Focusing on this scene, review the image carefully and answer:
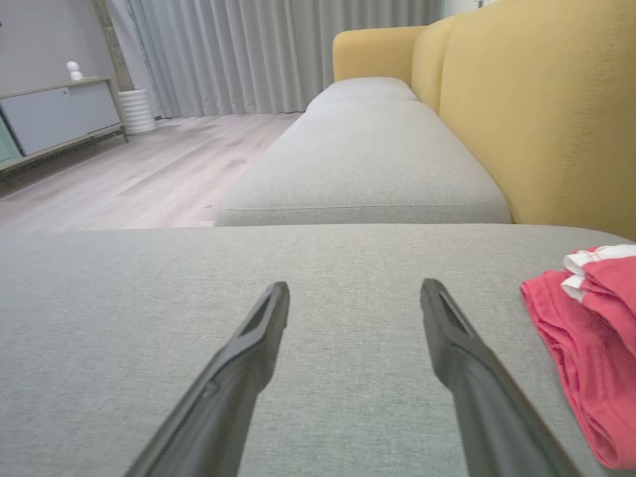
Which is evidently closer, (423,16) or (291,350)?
(291,350)

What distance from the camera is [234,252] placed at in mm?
376

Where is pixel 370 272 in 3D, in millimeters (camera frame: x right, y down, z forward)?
(51, 33, 311)

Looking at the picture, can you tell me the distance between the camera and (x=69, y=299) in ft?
1.054

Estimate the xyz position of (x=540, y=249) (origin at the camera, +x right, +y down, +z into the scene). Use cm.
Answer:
(24.5, 1.1, 33.8)

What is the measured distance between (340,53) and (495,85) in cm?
210.1

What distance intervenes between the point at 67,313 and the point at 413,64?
2.515 metres

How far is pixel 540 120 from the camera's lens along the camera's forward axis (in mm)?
508

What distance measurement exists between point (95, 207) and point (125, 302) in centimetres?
159.7

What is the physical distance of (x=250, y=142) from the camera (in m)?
2.515

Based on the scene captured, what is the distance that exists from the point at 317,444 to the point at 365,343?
0.255 ft

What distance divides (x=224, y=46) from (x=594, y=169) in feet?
11.916

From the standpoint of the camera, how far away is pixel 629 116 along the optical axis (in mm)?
397

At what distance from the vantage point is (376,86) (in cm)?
187.6

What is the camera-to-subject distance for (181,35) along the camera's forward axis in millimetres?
3378

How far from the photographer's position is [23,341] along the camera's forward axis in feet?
0.910

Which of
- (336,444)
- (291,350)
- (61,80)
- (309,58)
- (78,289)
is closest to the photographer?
(336,444)

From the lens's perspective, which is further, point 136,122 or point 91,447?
point 136,122

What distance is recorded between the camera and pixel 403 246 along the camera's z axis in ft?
1.180

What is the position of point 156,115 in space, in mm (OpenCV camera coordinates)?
(-1721, -1306, 3762)

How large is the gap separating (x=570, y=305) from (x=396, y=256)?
0.524 ft

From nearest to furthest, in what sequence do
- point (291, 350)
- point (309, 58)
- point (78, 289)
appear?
point (291, 350) → point (78, 289) → point (309, 58)

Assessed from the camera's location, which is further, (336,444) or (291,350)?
(291,350)
